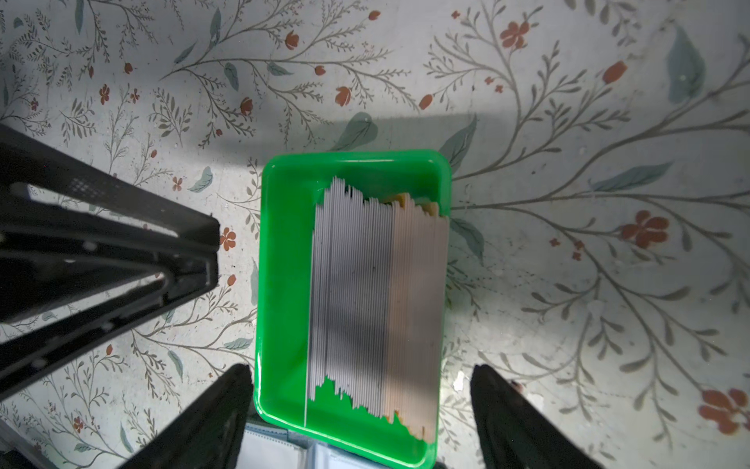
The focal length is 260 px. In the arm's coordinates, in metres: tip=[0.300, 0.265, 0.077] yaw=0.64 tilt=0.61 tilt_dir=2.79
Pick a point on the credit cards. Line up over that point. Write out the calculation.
Credit cards: at (357, 292)
Where the gripper would land: (374, 357)
Gap right in the picture ≈ -0.007 m
Gap up in the picture ≈ 0.025 m
Picture right, in the arm's axes = (cos(yaw), sin(yaw)) = (cos(0.64), sin(0.64)) = (0.802, 0.597)
Picture up, in the arm's axes = (-sin(yaw), cos(yaw)) = (-0.597, 0.802)
Move = gap right × picture right + gap up × picture up = -0.007 × (0.802, 0.597) + 0.025 × (-0.597, 0.802) = (-0.021, 0.016) m
Goal = tip + move = (0.300, 0.265) + (-0.021, 0.016) = (0.279, 0.281) m
Length of the move = √((-0.021)² + 0.016²) = 0.026 m
Already lined up (within 0.02 m)? 0.026 ≥ 0.02, so no
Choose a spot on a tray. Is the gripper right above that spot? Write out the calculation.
Tray: at (284, 264)
Where the gripper would land: (374, 357)
Gap right in the picture ≈ -0.057 m
Gap up in the picture ≈ 0.034 m
Picture right, in the arm's axes = (cos(yaw), sin(yaw)) = (cos(0.64), sin(0.64)) = (0.802, 0.597)
Picture up, in the arm's axes = (-sin(yaw), cos(yaw)) = (-0.597, 0.802)
Move = gap right × picture right + gap up × picture up = -0.057 × (0.802, 0.597) + 0.034 × (-0.597, 0.802) = (-0.066, -0.007) m
Goal = tip + move = (0.300, 0.265) + (-0.066, -0.007) = (0.234, 0.258) m
Length of the move = √((-0.066)² + (-0.007)²) = 0.066 m
Lined up (within 0.02 m)? 0.066 ≥ 0.02, so no
